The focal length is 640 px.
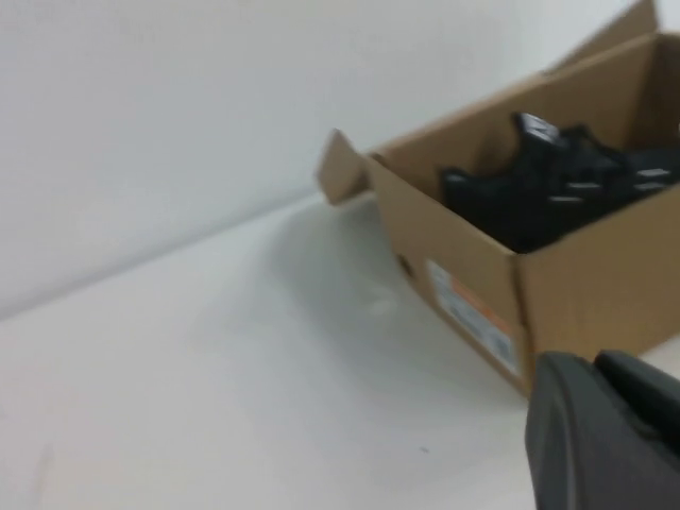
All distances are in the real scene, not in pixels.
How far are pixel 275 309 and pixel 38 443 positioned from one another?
23.6 cm

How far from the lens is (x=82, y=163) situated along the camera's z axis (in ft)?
2.348

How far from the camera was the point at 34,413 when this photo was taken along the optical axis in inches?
23.43

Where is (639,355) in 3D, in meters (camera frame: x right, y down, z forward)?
(0.211, 0.060, 0.454)

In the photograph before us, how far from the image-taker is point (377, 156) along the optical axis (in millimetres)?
554

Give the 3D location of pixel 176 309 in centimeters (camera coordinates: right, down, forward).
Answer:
(-16.8, 4.2, 67.9)

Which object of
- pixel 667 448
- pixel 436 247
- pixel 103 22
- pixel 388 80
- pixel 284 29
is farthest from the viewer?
pixel 388 80

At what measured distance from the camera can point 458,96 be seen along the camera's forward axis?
32.80 inches

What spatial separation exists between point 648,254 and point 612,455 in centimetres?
37.7

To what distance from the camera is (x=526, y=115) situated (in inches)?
21.18

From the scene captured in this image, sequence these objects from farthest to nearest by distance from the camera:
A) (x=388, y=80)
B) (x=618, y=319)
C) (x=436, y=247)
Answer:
1. (x=388, y=80)
2. (x=436, y=247)
3. (x=618, y=319)

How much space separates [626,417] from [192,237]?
0.753 m

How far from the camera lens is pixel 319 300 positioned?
623 mm

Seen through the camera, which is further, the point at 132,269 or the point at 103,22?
the point at 132,269

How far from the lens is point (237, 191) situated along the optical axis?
0.792 m

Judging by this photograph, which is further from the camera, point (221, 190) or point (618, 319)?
point (221, 190)

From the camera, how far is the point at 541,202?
0.524 meters

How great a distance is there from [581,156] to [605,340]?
0.587 ft

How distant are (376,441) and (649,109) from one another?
424 millimetres

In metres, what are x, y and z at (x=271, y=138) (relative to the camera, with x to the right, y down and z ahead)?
(-0.078, -0.157, 0.775)

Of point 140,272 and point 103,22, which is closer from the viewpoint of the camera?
point 103,22

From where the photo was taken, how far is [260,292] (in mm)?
662
